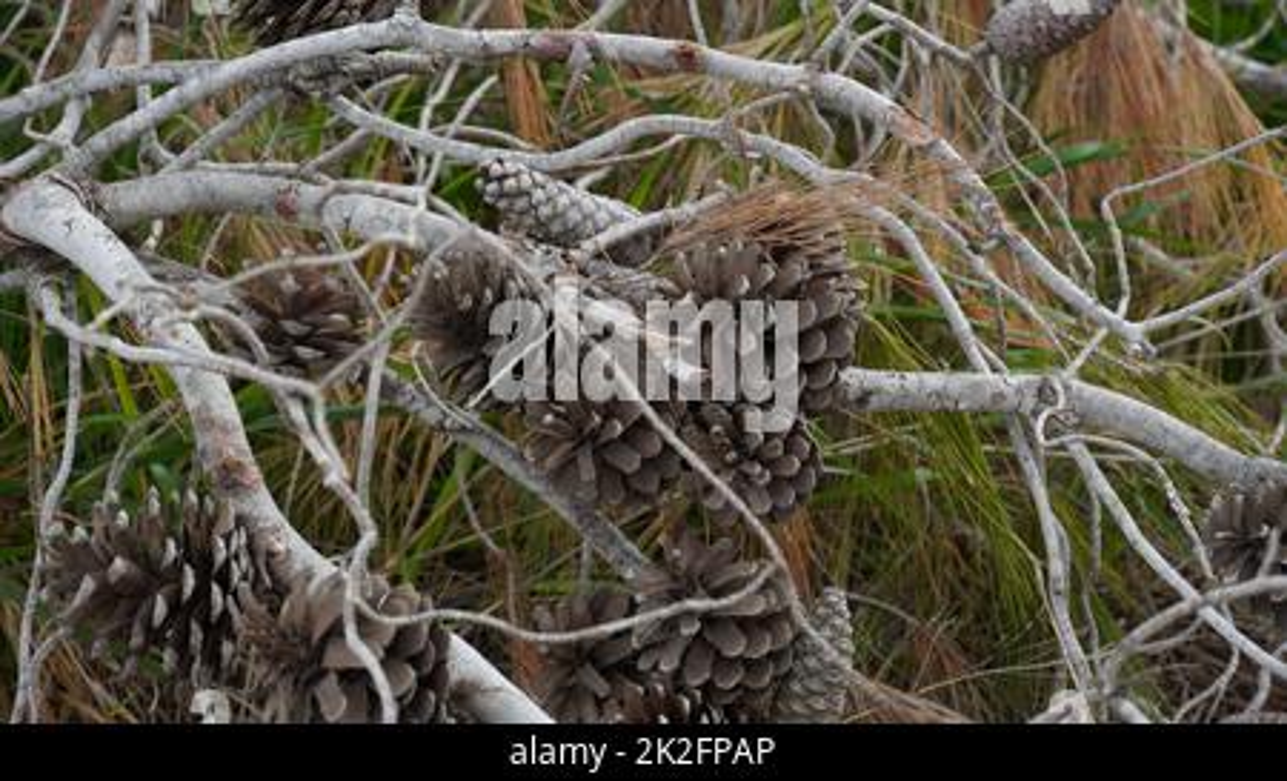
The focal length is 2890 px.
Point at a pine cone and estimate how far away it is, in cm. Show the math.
Pixel: (161, 585)
Edge pixels: (47, 565), (255, 602)
Size in the image = √((255 - 47)² + (602 - 565)²) = 211 px
Real size ≈ 8.0 cm
Depth = focal length · real size / size in the image = 2890 · 8.0 / 211 = 109.6 cm
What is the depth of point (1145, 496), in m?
1.440
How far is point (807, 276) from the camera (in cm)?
115.5
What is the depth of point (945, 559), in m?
1.435
